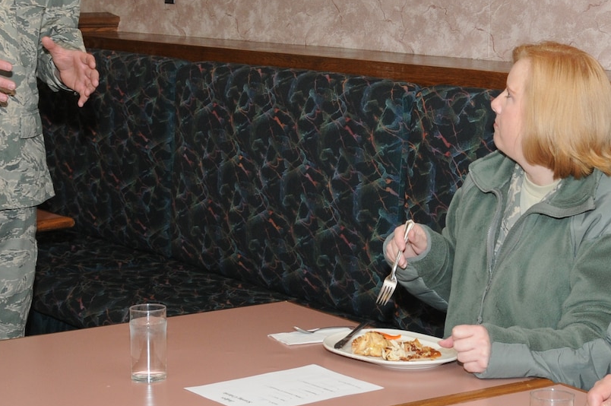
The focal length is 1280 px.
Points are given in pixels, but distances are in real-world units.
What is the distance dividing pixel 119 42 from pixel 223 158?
3.10 feet

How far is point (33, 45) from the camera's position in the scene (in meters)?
3.12

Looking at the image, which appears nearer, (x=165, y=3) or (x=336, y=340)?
(x=336, y=340)

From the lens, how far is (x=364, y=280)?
3690 mm

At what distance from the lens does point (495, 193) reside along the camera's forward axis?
8.31 feet

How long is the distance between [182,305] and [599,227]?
1817 millimetres

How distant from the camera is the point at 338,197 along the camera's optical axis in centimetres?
378

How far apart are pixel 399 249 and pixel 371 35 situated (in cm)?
192

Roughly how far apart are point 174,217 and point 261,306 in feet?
6.23

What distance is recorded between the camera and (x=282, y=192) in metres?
4.00

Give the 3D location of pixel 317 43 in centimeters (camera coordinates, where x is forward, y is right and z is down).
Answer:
(458, 4, -57)

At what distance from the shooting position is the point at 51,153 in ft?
16.9

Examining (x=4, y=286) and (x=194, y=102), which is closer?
(x=4, y=286)

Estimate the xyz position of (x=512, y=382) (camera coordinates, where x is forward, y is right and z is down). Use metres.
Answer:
(2.09, 0.34, 0.29)

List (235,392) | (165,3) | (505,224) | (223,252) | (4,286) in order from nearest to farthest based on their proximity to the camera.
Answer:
1. (235,392)
2. (505,224)
3. (4,286)
4. (223,252)
5. (165,3)

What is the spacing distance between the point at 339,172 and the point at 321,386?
5.71ft

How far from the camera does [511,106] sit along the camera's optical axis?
7.95 ft

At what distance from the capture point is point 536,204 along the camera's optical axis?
2413 millimetres

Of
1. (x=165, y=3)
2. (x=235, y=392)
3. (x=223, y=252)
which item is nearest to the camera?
(x=235, y=392)

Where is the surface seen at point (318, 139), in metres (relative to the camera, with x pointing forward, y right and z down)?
(3.85, 0.04, -0.19)

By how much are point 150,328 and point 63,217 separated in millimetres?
1834

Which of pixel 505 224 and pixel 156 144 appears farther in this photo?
pixel 156 144

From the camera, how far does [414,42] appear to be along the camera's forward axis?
164 inches
